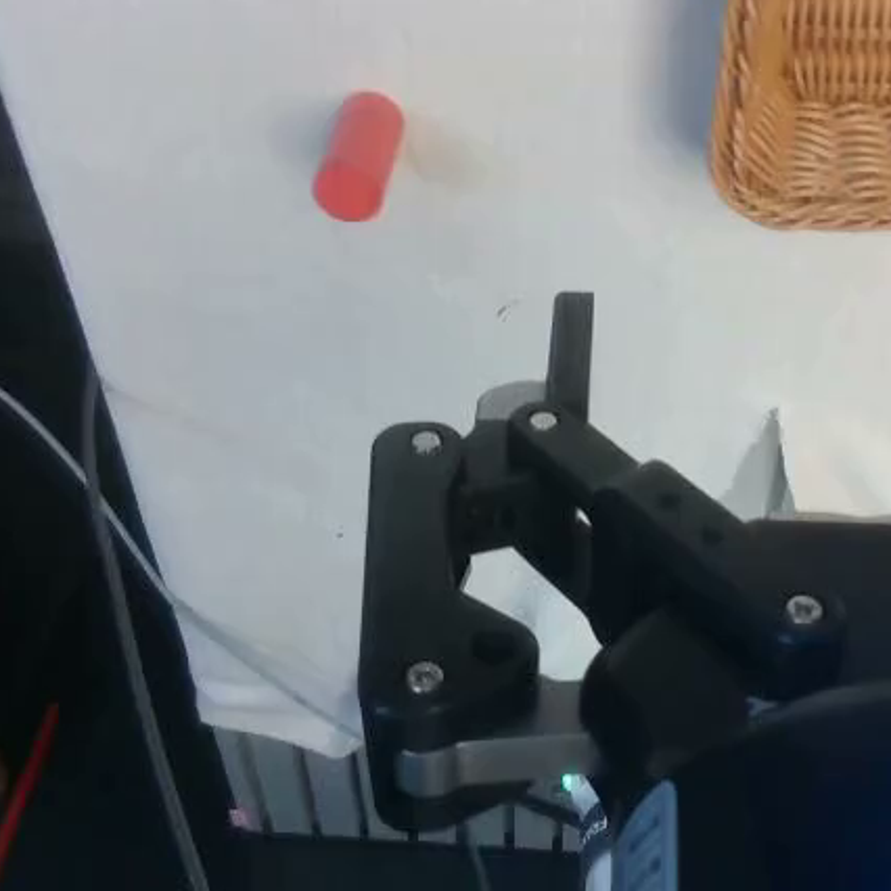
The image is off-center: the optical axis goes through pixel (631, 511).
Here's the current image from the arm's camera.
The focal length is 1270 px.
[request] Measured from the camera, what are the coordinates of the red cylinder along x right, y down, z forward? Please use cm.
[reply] (-11.4, -15.0, 53.7)
